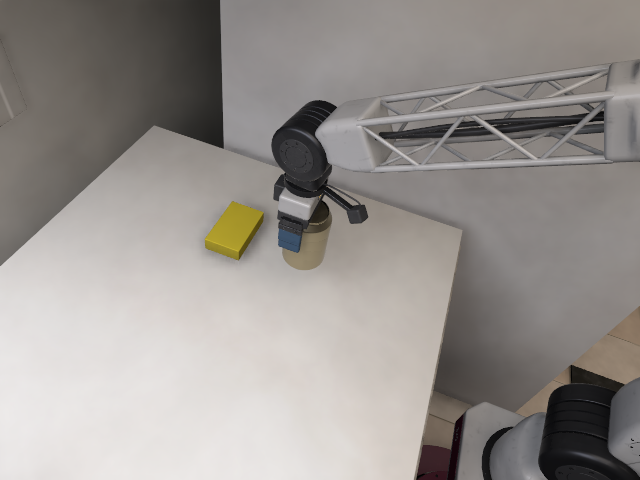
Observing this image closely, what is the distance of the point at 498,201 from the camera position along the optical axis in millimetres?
1147

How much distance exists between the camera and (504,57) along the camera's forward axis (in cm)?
91.4

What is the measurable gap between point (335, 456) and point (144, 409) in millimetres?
324

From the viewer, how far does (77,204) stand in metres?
1.043

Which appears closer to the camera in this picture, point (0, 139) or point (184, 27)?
point (0, 139)

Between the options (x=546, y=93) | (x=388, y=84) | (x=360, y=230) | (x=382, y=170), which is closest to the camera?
(x=382, y=170)

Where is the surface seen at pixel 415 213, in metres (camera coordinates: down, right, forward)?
(-0.072, 0.258, 1.262)

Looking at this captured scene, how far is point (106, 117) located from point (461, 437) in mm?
1385

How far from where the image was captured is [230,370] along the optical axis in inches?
32.88

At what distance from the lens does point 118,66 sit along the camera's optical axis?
4.835ft

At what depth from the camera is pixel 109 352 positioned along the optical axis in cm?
82.7

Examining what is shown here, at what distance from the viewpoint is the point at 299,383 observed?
836mm

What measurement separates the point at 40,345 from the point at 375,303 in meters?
0.628

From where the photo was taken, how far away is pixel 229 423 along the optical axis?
0.774 meters

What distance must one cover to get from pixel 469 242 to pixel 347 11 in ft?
2.191

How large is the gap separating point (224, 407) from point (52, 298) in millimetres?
396

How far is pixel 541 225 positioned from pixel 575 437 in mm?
537

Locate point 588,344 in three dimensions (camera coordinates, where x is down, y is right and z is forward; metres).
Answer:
(0.310, 0.797, 1.385)

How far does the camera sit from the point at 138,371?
2.663 feet

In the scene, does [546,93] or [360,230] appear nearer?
[546,93]

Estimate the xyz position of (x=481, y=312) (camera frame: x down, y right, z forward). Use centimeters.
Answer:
(22.5, 50.1, 144.6)

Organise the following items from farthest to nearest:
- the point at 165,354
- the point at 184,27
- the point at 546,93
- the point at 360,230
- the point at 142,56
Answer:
the point at 184,27 → the point at 142,56 → the point at 360,230 → the point at 546,93 → the point at 165,354

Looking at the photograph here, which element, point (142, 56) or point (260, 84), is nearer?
point (260, 84)
